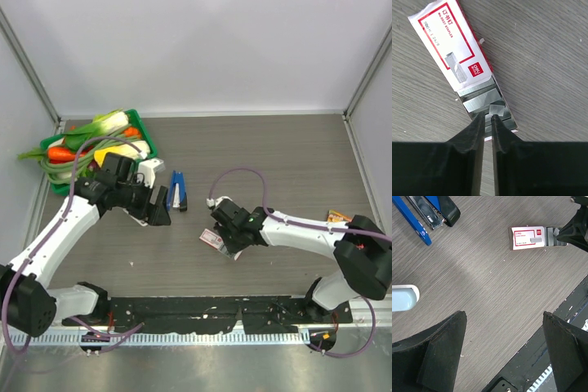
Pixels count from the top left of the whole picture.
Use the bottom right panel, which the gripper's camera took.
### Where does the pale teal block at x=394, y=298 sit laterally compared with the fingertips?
Laterally, the pale teal block at x=394, y=298 lies away from the gripper tips by 13.7 cm left.

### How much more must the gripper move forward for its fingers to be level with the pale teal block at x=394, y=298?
Projected onto the approach axis, the distance from the fingertips to the pale teal block at x=394, y=298 comes to 4.3 cm.

